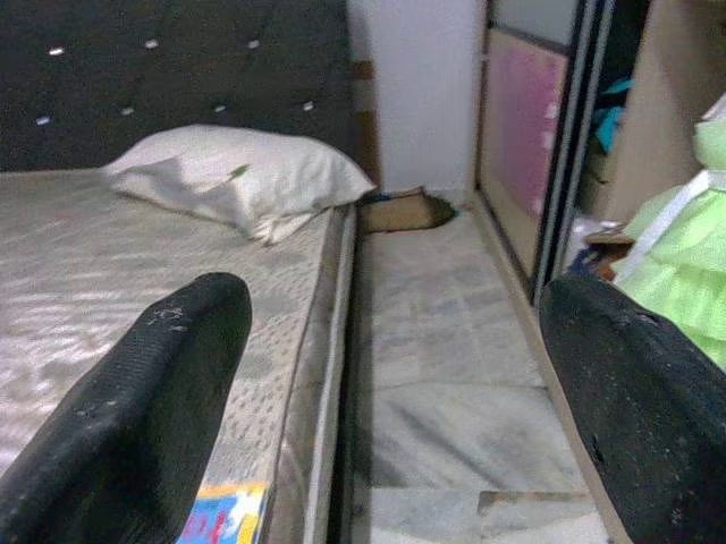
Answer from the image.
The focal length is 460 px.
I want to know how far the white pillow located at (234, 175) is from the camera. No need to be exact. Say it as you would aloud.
thirty-seven inches
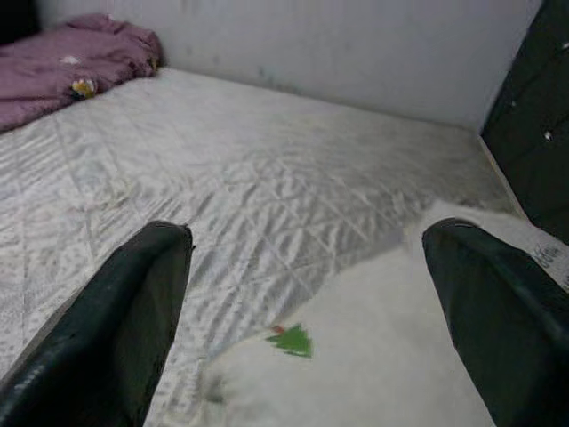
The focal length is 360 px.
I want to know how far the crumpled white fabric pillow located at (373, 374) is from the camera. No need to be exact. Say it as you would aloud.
twelve inches
